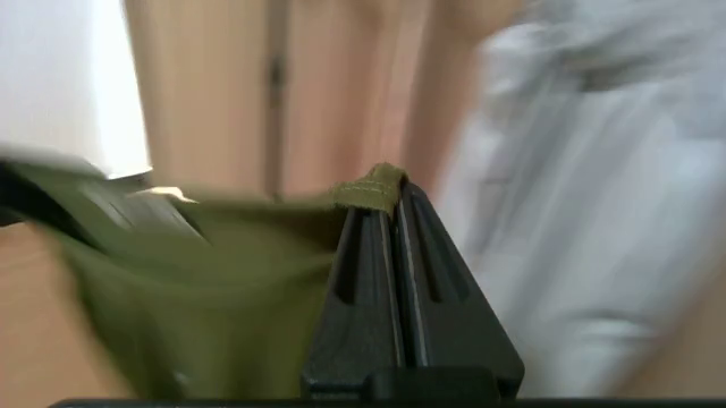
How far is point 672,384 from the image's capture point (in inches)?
18.19

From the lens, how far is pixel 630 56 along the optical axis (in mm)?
375

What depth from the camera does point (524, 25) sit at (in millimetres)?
413

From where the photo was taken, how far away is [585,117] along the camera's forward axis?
0.406 m

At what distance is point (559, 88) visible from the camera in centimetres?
41.6

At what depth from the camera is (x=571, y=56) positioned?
1.311ft

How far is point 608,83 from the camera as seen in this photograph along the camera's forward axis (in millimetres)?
392

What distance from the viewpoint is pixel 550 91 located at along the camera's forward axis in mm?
419

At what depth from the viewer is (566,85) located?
41.2 centimetres
